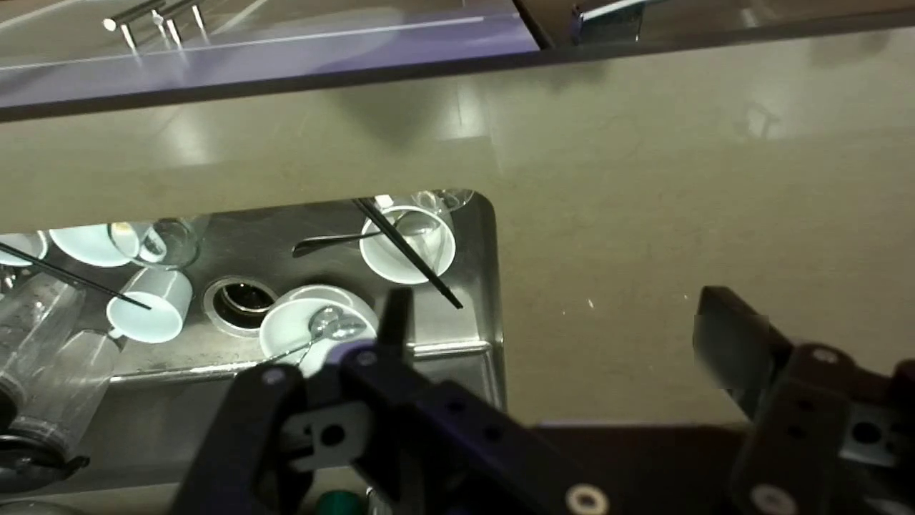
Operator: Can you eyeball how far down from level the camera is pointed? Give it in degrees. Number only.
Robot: 52
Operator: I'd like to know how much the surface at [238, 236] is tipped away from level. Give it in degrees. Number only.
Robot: 2
